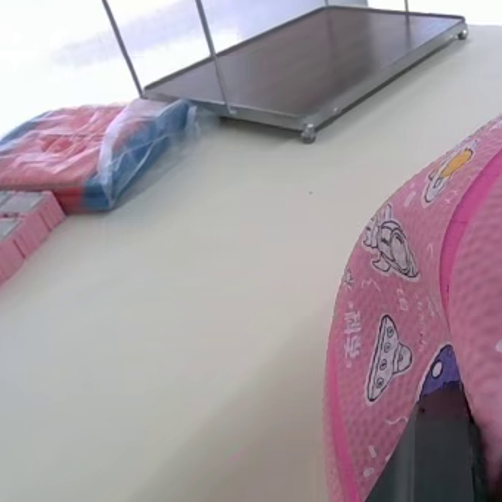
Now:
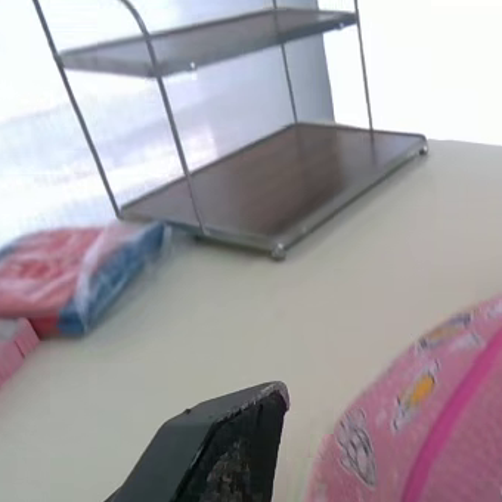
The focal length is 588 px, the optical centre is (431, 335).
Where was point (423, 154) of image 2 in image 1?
[462, 38]
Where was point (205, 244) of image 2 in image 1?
[232, 125]
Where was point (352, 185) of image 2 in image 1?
[386, 66]
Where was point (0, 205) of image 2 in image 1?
[22, 86]
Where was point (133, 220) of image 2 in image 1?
[157, 100]
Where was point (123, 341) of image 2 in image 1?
[148, 217]
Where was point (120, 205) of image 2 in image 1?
[143, 86]
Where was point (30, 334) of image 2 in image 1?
[54, 207]
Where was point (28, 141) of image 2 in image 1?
[46, 14]
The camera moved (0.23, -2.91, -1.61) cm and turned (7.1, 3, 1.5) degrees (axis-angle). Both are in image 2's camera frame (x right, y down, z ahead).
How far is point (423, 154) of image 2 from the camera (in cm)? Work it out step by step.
Match in image 1: (462, 38)
Lens distortion: small
With the camera's turn undone = (462, 38) rotated by (-7.1, -3, -1.5) degrees = (424, 124)
Parallax in y = 124 − 154 = -30 px
Pixels from centre = 124 − 335 = -211 px
Depth = (focal length × move down − pixels from centre × move ahead) / parallax = (588 × (-2.91) − (-211) × (-1.61)) / (-30) = (-1711.08 − 339.71) / (-30) = -2050.79 / (-30) = 68.4 cm
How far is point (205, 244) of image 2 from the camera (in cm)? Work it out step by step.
Match in image 1: (232, 125)
Lens distortion: small
With the camera's turn undone = (232, 125) rotated by (-7.1, -3, -1.5) degrees = (200, 206)
Parallax in y = 206 − 244 = -38 px
Pixels from centre = 206 − 335 = -129 px
Depth = (focal length × move down − pixels from centre × move ahead) / parallax = (588 × (-2.91) − (-129) × (-1.61)) / (-38) = (-1711.08 − 207.69) / (-38) = -1918.77 / (-38) = 50.5 cm
